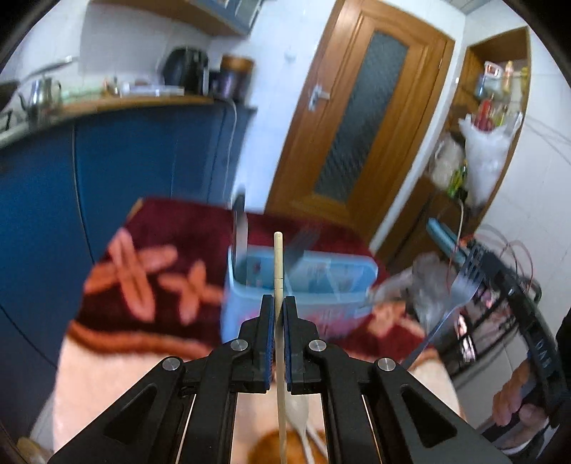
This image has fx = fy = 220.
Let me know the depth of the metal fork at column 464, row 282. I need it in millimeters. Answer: Maybe 139 millimeters.
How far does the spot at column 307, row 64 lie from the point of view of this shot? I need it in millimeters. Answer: That's 1069 millimeters.
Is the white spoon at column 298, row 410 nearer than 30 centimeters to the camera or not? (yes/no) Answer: Yes.
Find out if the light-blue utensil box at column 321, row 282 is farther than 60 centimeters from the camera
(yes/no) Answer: No.
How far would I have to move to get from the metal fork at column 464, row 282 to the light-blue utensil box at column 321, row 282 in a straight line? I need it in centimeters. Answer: It's about 17.8 centimeters.
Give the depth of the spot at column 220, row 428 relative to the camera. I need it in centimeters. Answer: I'd estimate 4.0 centimeters.
